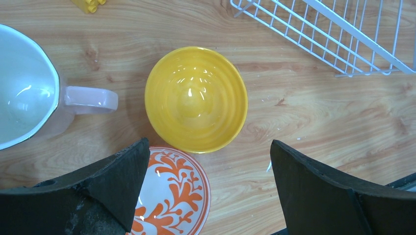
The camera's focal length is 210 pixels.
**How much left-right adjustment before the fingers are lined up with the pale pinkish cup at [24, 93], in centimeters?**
19.3 cm to the left

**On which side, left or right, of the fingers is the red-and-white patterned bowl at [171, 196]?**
Left

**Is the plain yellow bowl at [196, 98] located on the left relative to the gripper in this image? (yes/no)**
Yes

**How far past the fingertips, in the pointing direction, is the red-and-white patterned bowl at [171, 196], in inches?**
0.4 in

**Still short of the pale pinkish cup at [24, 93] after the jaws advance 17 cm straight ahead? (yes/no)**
No

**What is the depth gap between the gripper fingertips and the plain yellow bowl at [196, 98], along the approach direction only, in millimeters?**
117 mm

